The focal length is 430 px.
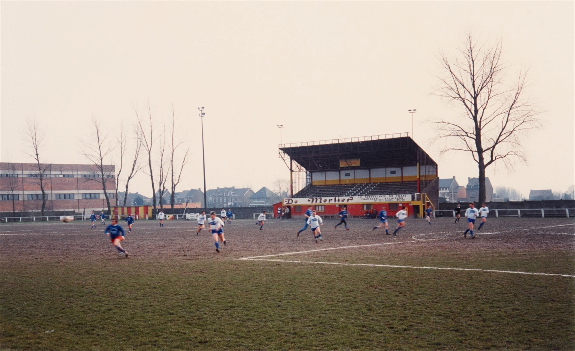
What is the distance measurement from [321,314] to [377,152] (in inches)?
2062

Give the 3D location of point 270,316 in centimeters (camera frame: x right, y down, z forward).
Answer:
(-31, 265, 803)

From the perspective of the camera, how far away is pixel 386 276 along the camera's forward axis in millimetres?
11656

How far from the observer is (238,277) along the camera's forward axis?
12.1 meters

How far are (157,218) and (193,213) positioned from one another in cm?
668

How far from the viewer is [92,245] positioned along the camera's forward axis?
22.6m

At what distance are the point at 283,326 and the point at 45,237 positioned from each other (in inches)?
1088

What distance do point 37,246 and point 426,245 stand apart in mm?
19733

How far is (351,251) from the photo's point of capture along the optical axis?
17.9 meters

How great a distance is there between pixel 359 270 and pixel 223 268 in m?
4.37

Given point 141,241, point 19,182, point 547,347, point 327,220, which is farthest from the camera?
point 19,182

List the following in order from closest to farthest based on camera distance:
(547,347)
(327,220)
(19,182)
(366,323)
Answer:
(547,347) < (366,323) < (327,220) < (19,182)

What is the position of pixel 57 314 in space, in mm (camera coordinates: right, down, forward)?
(-4520, 2742, 8414)

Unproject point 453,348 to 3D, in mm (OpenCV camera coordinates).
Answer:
(2401, 2508, 6195)

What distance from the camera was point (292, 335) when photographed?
22.7ft

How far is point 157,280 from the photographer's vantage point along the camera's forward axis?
1189cm

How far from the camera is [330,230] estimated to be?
32.3 metres

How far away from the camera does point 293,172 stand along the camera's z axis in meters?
66.7

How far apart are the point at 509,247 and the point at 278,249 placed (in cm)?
977

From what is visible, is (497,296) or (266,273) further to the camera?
(266,273)

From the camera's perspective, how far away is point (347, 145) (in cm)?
6006

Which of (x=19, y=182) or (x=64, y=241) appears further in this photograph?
(x=19, y=182)

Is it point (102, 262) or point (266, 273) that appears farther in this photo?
point (102, 262)
